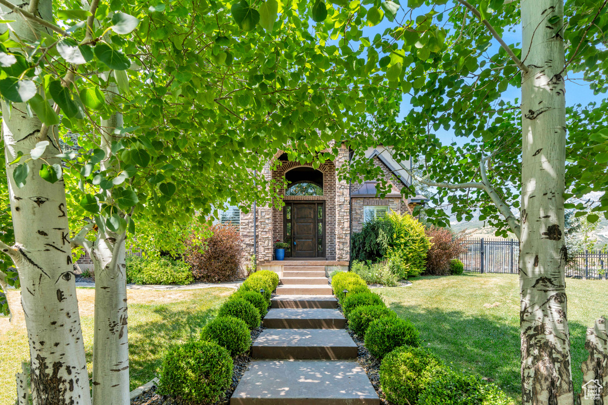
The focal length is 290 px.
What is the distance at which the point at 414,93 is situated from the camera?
275 centimetres

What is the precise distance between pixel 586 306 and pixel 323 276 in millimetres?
7681

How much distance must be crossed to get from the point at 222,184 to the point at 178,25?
1.74 metres

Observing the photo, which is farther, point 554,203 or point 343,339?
point 343,339

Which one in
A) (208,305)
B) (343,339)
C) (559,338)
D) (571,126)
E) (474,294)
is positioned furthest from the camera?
(474,294)

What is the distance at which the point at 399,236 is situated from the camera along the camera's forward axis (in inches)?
488

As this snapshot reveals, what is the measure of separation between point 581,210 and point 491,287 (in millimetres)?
9719

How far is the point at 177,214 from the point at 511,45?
3.91 metres

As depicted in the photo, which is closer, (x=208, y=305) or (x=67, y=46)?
(x=67, y=46)

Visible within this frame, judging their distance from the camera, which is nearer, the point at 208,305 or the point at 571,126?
the point at 571,126

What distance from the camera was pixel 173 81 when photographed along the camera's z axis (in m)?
2.13

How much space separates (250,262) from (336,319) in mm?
5981

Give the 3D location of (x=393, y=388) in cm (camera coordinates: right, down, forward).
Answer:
(101, 208, 321)

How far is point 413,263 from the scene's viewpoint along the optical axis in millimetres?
12422

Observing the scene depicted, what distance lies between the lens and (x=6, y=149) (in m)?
1.73

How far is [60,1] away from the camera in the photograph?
3588 mm

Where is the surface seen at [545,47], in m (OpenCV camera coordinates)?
(1.48, -0.95, 1.76)

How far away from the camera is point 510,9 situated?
3.41m

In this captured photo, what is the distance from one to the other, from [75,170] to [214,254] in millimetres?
9592

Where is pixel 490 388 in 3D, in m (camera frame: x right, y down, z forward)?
(1.63, 1.63, 2.51)

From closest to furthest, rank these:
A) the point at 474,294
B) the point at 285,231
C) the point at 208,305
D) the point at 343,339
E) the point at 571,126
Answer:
1. the point at 571,126
2. the point at 343,339
3. the point at 208,305
4. the point at 474,294
5. the point at 285,231

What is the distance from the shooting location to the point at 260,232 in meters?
10.9

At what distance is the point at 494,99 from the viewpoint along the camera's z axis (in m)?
2.69
